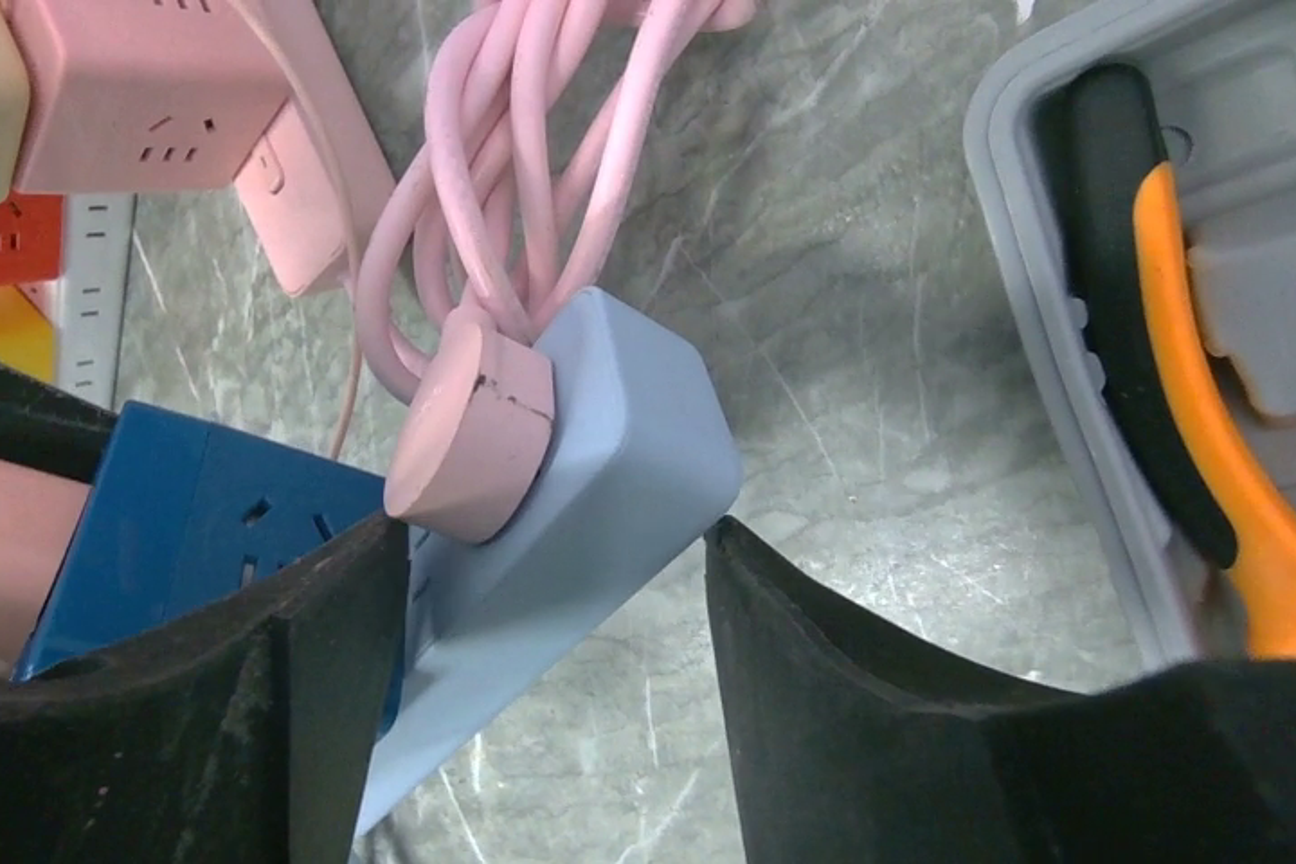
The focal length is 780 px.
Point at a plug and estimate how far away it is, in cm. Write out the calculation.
Position in the image: (153, 71)
Opposite edges: (35, 96), (285, 96)
Size in the image = 285 - 35 = 250 px
Physical size: about 6.1 cm
Distance = focal length * physical size / size in the image = 780 * 6.1 / 250 = 19.0 cm
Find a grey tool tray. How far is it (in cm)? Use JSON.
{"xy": [1235, 54], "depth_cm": 12.2}
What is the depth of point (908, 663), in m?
0.08
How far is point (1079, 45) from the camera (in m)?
0.12
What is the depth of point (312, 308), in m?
0.29
